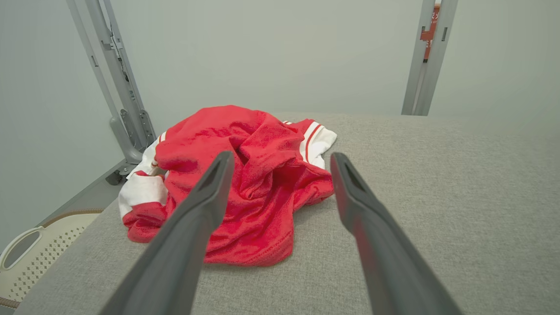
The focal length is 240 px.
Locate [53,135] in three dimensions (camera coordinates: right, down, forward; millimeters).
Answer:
(-668, -63, 665)

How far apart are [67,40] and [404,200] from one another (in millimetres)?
952

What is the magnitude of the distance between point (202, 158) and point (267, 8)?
0.63m

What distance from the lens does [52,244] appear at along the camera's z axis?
0.57 meters

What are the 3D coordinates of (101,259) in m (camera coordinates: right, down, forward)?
(-0.184, 0.106, 0.242)

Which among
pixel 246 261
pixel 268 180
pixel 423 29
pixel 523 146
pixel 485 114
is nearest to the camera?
pixel 246 261

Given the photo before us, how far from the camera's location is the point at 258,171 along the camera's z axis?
23.7cm

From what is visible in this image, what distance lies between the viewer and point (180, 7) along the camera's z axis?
0.72 meters

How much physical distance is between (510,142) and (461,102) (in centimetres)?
43.4

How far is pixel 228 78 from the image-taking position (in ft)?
2.69

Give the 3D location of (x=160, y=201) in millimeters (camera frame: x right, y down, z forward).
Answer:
(-121, 44, 243)

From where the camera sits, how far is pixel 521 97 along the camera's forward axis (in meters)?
0.67

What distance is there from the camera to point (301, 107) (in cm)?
82.1

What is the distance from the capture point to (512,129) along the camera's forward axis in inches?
15.45

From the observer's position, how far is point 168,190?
239 millimetres

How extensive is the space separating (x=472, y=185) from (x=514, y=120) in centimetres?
65.5

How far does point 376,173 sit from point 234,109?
8.19 inches

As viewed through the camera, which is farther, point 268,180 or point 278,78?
point 278,78

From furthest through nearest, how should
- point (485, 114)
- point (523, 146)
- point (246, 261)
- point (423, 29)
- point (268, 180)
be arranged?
point (485, 114) > point (423, 29) > point (523, 146) > point (268, 180) > point (246, 261)

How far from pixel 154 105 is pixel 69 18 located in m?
0.37

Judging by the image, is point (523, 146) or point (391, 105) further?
point (391, 105)

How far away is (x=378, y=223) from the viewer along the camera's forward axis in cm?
7.3

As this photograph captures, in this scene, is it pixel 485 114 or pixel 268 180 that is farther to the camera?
pixel 485 114
